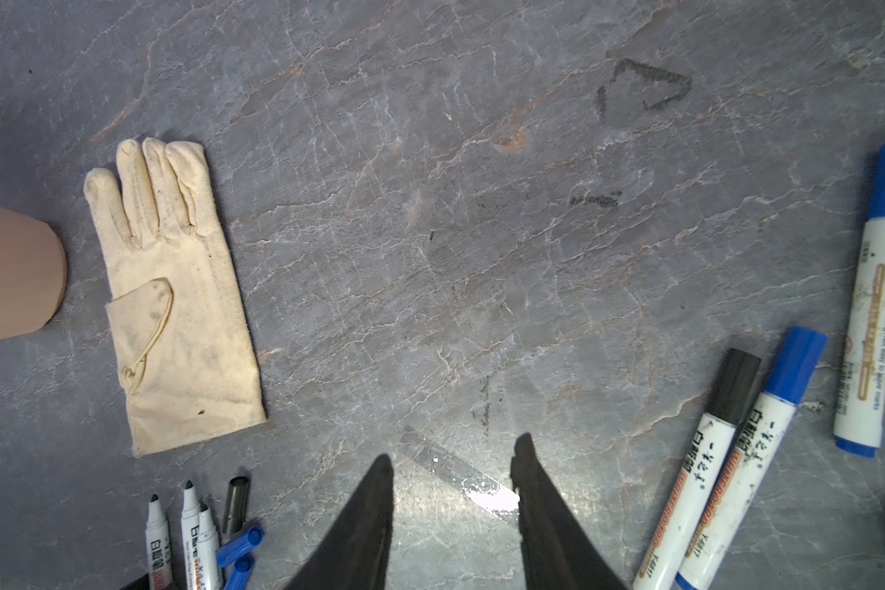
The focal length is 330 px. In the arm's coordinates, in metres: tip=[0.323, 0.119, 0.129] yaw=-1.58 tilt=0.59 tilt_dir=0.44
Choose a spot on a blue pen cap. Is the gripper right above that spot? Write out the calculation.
Blue pen cap: pixel (805, 342)
Going straight down, the gripper lands at: (504, 381)
Offset right in the picture: about 0.144 m
Offset up in the picture: about 0.026 m
Picture right, in the arm's axes = (cos(yaw), sin(yaw)) = (cos(-1.58), sin(-1.58)) = (-0.009, -1.000)
Picture up, in the arm's axes = (-sin(yaw), cos(yaw)) = (1.000, -0.009)
Move = offset right * picture right + offset up * picture up = 0.144 * (-0.009, -1.000) + 0.026 * (1.000, -0.009) = (0.025, -0.144) m
New position = tip + move = (0.323, 0.119) + (0.025, -0.144) = (0.348, -0.025) m
Distance to move = sqrt(0.025^2 + (-0.144)^2) = 0.146 m
Lined up (within 0.02 m)? 0.146 >= 0.02, so no
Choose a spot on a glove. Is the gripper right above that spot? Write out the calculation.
Glove: pixel (189, 371)
Going straight down, the gripper lands at: (504, 381)
Offset right in the picture: about -0.254 m
Offset up in the picture: about -0.005 m (as if seen from straight overhead; perspective puts the point's pixel above the landing spot)
Picture right, in the arm's axes = (cos(yaw), sin(yaw)) = (cos(-1.58), sin(-1.58)) = (-0.009, -1.000)
Picture up, in the arm's axes = (-sin(yaw), cos(yaw)) = (1.000, -0.009)
Move = offset right * picture right + offset up * picture up = -0.254 * (-0.009, -1.000) + (-0.005) * (1.000, -0.009) = (-0.003, 0.254) m
New position = tip + move = (0.323, 0.119) + (-0.003, 0.254) = (0.320, 0.373) m
Distance to move = sqrt((-0.003)^2 + 0.254^2) = 0.254 m
Lined up (within 0.02 m)? 0.254 >= 0.02, so no
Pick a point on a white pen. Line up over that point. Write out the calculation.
White pen: pixel (156, 529)
Going straight down, the gripper lands at: (504, 381)
Offset right in the picture: about -0.291 m
Offset up in the picture: about -0.129 m
Picture right, in the arm's axes = (cos(yaw), sin(yaw)) = (cos(-1.58), sin(-1.58)) = (-0.009, -1.000)
Picture up, in the arm's axes = (-sin(yaw), cos(yaw)) = (1.000, -0.009)
Move = offset right * picture right + offset up * picture up = -0.291 * (-0.009, -1.000) + (-0.129) * (1.000, -0.009) = (-0.126, 0.292) m
New position = tip + move = (0.323, 0.119) + (-0.126, 0.292) = (0.197, 0.411) m
Distance to move = sqrt((-0.126)^2 + 0.292^2) = 0.318 m
Already lined up (within 0.02 m)? 0.318 >= 0.02, so no
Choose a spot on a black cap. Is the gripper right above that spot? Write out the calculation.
Black cap: pixel (729, 404)
Going straight down, the gripper lands at: (504, 381)
Offset right in the picture: about 0.113 m
Offset up in the picture: about -0.002 m
Picture right, in the arm's axes = (cos(yaw), sin(yaw)) = (cos(-1.58), sin(-1.58)) = (-0.009, -1.000)
Picture up, in the arm's axes = (-sin(yaw), cos(yaw)) = (1.000, -0.009)
Move = offset right * picture right + offset up * picture up = 0.113 * (-0.009, -1.000) + (-0.002) * (1.000, -0.009) = (-0.003, -0.113) m
New position = tip + move = (0.323, 0.119) + (-0.003, -0.113) = (0.320, 0.006) m
Distance to move = sqrt((-0.003)^2 + (-0.113)^2) = 0.113 m
Lined up (within 0.02 m)? 0.113 >= 0.02, so no
